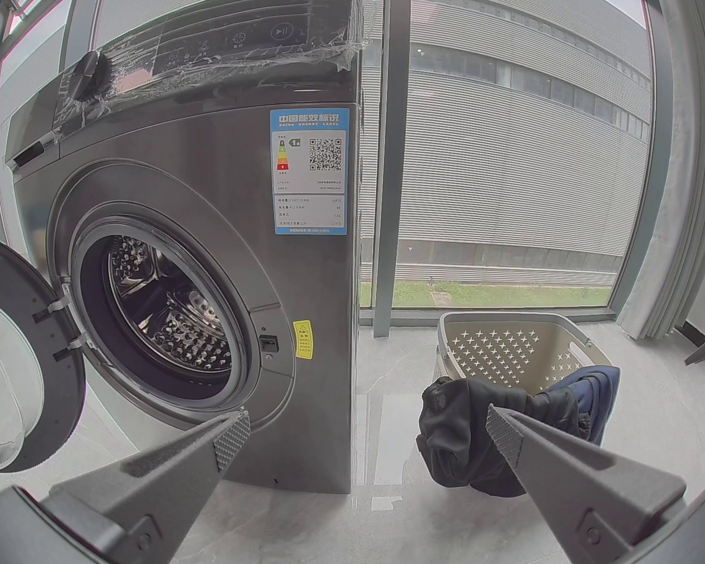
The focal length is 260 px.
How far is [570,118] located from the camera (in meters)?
0.776

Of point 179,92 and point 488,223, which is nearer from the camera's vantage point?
point 179,92

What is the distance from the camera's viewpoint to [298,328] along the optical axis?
0.277 metres

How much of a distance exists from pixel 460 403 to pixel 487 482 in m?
0.279

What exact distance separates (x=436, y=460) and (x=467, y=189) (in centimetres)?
93.9

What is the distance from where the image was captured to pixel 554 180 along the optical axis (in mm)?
905

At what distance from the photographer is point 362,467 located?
22.17 inches

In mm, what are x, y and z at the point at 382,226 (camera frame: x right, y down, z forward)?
(101, -189, 867)

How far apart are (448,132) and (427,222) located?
0.363 m

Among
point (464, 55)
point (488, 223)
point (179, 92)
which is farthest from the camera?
point (488, 223)

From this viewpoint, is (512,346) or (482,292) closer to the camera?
(512,346)

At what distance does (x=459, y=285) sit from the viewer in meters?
1.135

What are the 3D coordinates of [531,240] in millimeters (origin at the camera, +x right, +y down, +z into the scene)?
(828, -193, 1034)

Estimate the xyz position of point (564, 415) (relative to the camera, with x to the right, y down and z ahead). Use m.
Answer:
(0.378, 0.242, 0.345)

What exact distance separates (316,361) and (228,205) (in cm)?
19.5

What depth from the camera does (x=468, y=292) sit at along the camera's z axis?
1148 mm

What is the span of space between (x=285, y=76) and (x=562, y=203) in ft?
4.258

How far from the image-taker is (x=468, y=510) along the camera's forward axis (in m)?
0.438

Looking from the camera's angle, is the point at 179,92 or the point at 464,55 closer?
the point at 179,92

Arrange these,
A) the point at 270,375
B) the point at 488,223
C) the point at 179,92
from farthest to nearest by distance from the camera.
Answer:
1. the point at 488,223
2. the point at 270,375
3. the point at 179,92

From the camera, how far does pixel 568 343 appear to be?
52.3cm

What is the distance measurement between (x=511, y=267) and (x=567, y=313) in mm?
478

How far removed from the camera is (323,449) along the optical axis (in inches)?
15.36
